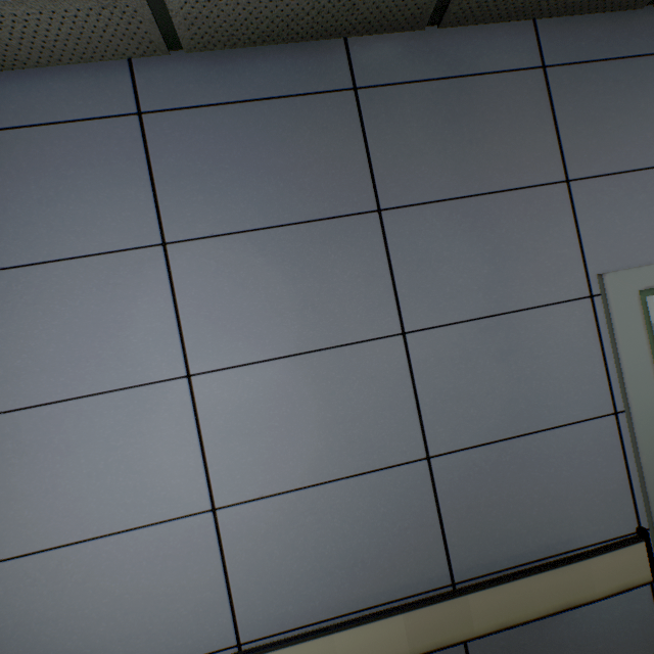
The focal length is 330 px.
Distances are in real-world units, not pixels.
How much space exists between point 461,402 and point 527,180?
0.95m

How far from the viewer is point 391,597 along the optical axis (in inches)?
48.3

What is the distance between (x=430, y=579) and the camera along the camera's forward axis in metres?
1.24

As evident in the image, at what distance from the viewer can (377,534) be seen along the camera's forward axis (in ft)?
4.03

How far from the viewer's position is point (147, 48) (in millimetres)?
1174

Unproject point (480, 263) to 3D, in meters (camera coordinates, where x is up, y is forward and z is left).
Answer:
(0.26, 1.31, -0.62)

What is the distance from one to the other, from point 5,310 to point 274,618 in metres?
1.44

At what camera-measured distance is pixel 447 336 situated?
1283mm

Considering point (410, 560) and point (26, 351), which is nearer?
point (26, 351)

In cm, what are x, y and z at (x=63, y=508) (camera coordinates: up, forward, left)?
(-62, 112, 91)

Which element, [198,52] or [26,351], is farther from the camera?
[198,52]

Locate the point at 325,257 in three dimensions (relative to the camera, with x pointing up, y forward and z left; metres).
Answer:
(0.27, 1.25, 0.01)

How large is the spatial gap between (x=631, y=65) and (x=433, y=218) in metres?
1.13

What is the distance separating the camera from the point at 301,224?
1242 millimetres

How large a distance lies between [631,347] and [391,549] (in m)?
1.25

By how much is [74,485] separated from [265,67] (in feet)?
5.48

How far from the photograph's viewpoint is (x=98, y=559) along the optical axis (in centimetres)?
113

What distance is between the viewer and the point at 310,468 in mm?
1213

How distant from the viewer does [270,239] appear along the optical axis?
123 cm

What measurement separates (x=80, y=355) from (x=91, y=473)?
0.41 meters
